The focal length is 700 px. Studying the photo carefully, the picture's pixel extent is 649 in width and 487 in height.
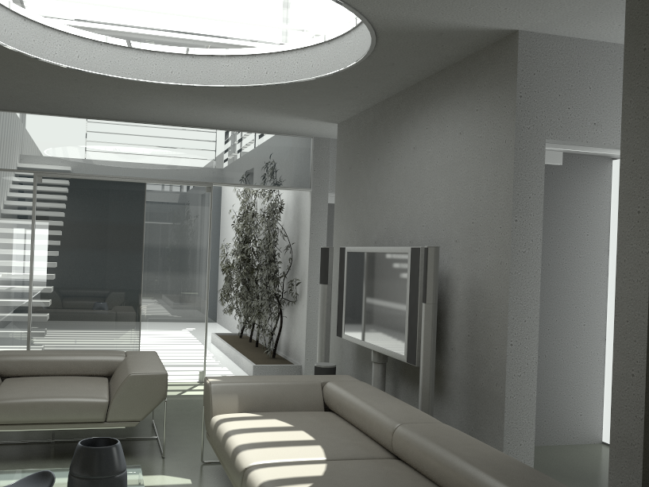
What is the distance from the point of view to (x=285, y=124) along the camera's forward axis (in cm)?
713

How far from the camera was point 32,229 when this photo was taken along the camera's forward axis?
686 centimetres

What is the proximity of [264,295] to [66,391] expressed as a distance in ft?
12.5

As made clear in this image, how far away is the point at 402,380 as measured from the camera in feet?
17.4

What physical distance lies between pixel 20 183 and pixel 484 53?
4764mm

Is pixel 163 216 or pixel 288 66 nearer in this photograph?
pixel 288 66

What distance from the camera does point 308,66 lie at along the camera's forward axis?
524cm

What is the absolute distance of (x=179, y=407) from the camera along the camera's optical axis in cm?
616

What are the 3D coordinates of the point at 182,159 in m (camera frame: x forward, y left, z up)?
(7.38, 1.50, 0.89)

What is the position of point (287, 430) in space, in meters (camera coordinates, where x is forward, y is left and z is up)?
(3.82, 0.20, -1.02)

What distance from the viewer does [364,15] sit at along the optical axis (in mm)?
3855

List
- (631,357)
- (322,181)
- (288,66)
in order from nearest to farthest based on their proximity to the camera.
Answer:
(631,357) < (288,66) < (322,181)

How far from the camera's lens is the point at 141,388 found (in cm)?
457

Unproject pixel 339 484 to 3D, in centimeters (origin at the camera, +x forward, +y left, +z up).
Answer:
(296, -6, -101)

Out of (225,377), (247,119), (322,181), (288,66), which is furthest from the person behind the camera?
(322,181)

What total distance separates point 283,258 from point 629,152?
604cm

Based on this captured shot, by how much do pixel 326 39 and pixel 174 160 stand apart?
283cm

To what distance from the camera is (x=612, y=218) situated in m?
4.42

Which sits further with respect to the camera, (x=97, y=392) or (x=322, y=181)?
(x=322, y=181)

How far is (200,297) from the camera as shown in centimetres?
739

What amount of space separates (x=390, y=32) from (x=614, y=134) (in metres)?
1.45

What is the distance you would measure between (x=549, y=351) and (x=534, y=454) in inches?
24.2
